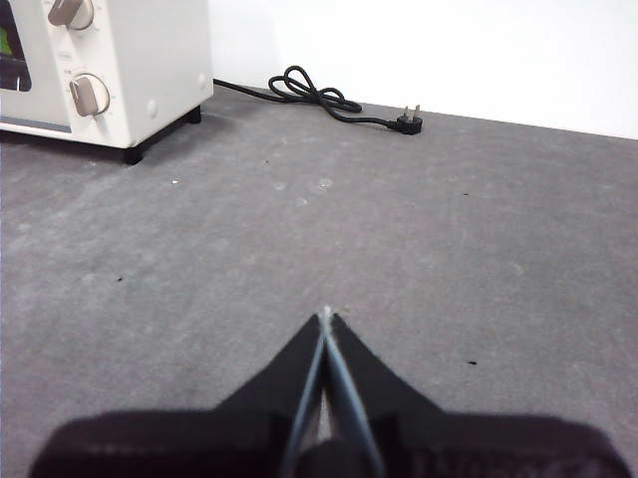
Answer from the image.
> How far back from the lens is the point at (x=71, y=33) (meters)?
0.388 m
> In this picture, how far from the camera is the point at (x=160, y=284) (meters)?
0.322 m
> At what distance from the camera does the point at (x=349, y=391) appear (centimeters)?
8.6 cm
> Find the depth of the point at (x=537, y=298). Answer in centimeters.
34.1 cm
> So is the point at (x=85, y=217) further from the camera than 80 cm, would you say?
no
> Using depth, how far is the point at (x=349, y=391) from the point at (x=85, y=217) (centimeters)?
37.0 cm
